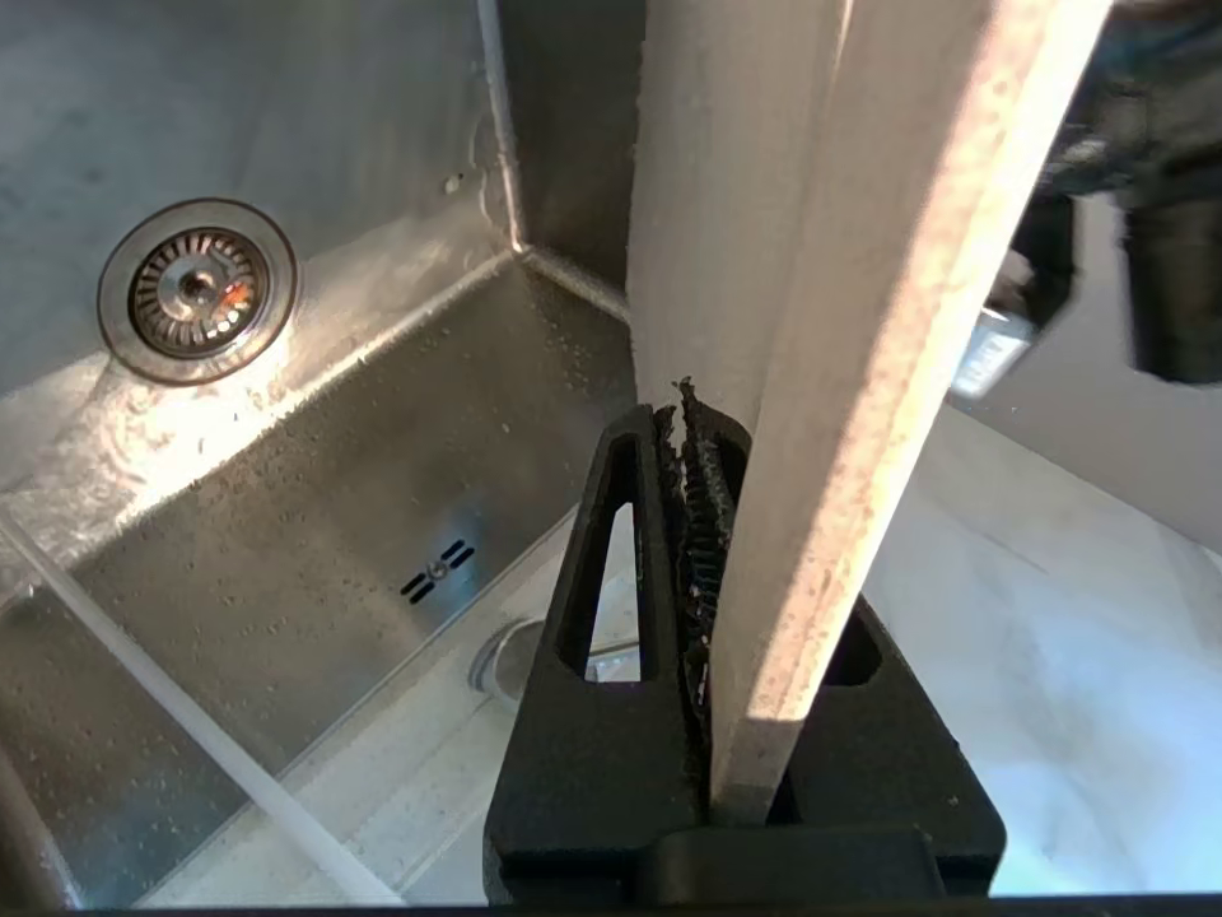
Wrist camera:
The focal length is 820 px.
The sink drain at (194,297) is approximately 5 inches in width.
